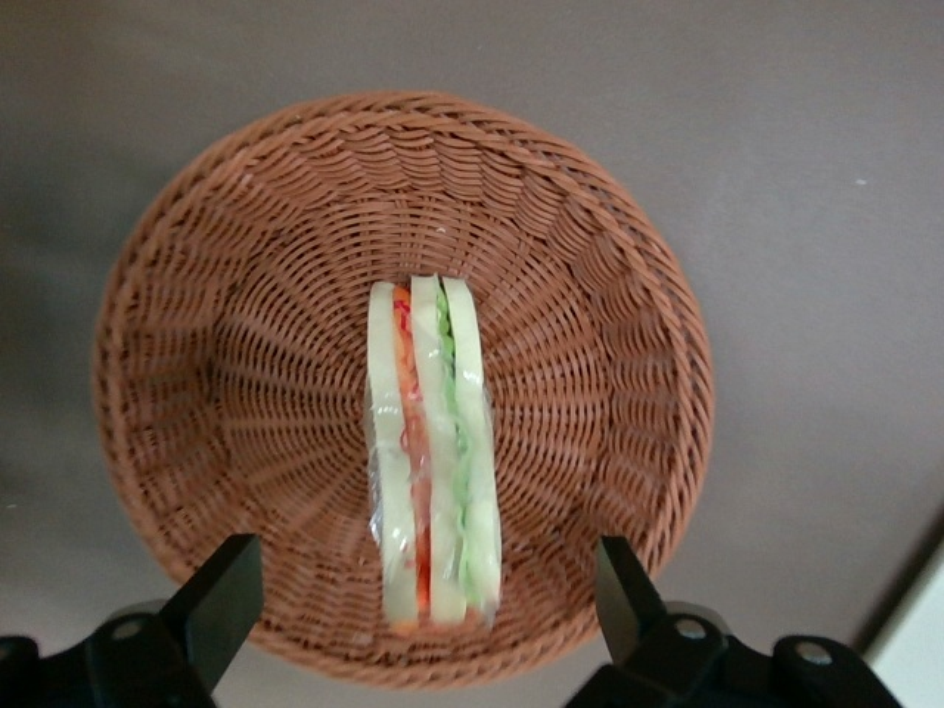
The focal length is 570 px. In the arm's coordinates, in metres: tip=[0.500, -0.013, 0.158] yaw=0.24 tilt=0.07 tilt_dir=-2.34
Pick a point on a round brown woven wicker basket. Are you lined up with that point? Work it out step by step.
Round brown woven wicker basket: at (230, 350)
Spot straight below the gripper: (455, 456)
Gap right in the image ~ -0.128 m
Gap up in the image ~ 0.030 m
Image right, in the arm's axes = (cos(yaw), sin(yaw)) = (cos(0.24), sin(0.24)) = (0.971, 0.238)
Image up, in the arm's axes = (-sin(yaw), cos(yaw)) = (-0.238, 0.971)
Move = gap right * image right + gap up * image up = -0.128 * (0.971, 0.238) + 0.030 * (-0.238, 0.971) = (-0.131, -0.001) m
Goal = tip + move = (0.500, -0.013) + (-0.131, -0.001) = (0.369, -0.014) m
Length of the move = sqrt((-0.131)**2 + (-0.001)**2) = 0.131 m
Lined up (within 0.02 m)? 0.131 >= 0.02, so no
